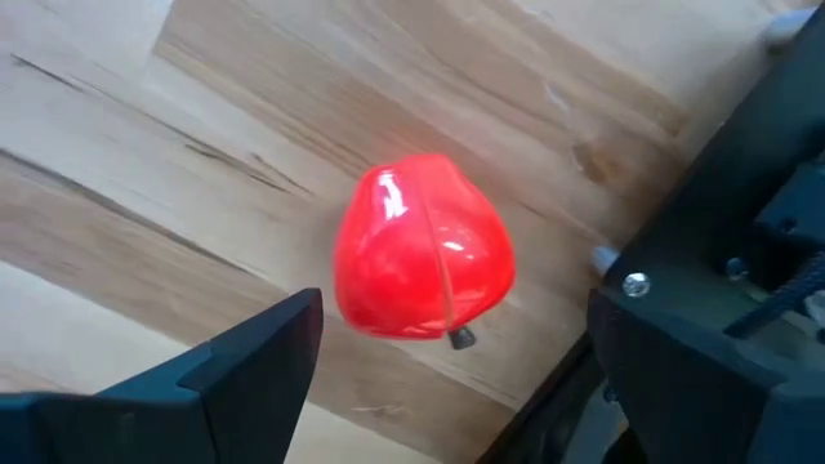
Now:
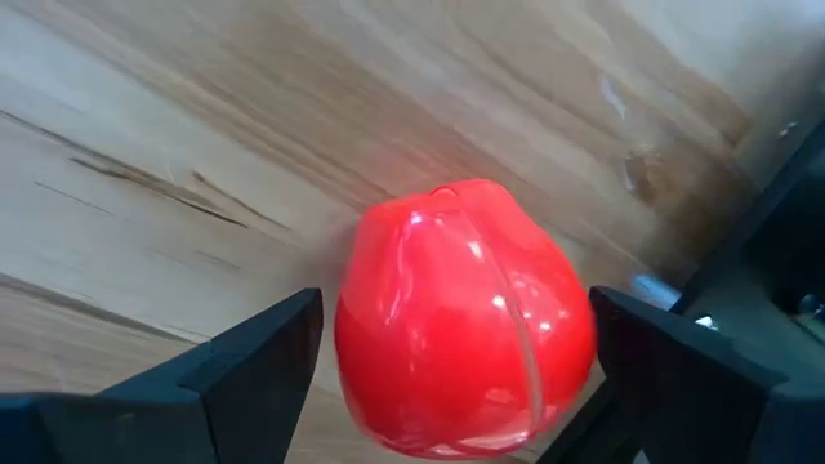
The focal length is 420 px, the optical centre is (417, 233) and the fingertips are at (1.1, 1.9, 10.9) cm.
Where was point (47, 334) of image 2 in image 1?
[166, 260]
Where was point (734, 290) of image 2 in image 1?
[664, 251]
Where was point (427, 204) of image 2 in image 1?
[394, 168]
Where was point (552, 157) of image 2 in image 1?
[509, 145]
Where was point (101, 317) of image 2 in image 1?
[196, 251]
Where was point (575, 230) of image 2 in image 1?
[536, 204]
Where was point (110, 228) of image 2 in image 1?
[204, 190]
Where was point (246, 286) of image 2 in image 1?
[283, 233]
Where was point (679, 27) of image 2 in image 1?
[608, 43]
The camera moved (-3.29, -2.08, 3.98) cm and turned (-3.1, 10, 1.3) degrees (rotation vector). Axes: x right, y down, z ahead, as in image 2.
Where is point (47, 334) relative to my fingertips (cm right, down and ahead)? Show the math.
Match in image 1: (166, 260)
Lens distortion: small
With the camera's turn undone = (166, 260) rotated by (3.1, -10, -1.3) degrees = (55, 247)
Parallax in y = 247 − 334 = -87 px
Pixels from centre = 247 − 233 = 14 px
Depth = (focal length × move down − pixels from centre × move ahead) ÷ parallax = (420 × (-2.08) − 14 × 3.98) ÷ (-87) = (-873.6 − 55.72) ÷ (-87) = -929.32 ÷ (-87) = 10.7 cm
Right of the camera ≈ -9.6 cm
Down from the camera ≈ 2.6 cm
Offset = (right, down, depth) − fingertips = (-9.6, 2.6, 10.7) − (1.1, 1.9, 10.9) = (-10.7, 0.7, -0.2) cm
If I closed now, would that point be between the fingertips? no
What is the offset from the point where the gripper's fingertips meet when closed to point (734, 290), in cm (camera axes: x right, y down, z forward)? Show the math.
Match in image 1: (664, 251)
Lens distortion: small
With the camera's turn undone = (664, 251) rotated by (3.1, -10, -1.3) degrees = (574, 223)
Parallax in x = 574 − 734 = -160 px
Pixels from centre = 574 − 417 = 157 px
Depth = (focal length × move right − pixels from centre × move ahead) ÷ parallax = (420 × (-3.29) − 157 × 3.98) ÷ (-160) = (-1381.8 − 624.86) ÷ (-160) = -2006.66 ÷ (-160) = 12.5 cm
Right of the camera ≈ 9.6 cm
Down from the camera ≈ 1.7 cm
Offset = (right, down, depth) − fingertips = (9.6, 1.7, 12.5) − (1.1, 1.9, 10.9) = (8.5, -0.2, 1.6) cm
If I closed now, would that point be between the fingertips? no
